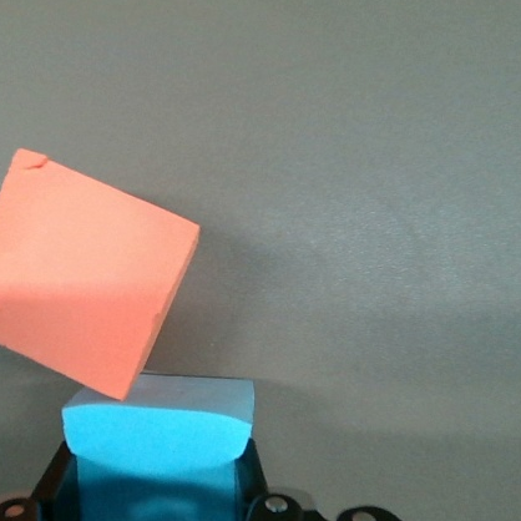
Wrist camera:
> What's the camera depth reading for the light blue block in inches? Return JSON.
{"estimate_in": 6}
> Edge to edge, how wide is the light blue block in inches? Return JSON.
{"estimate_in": 2}
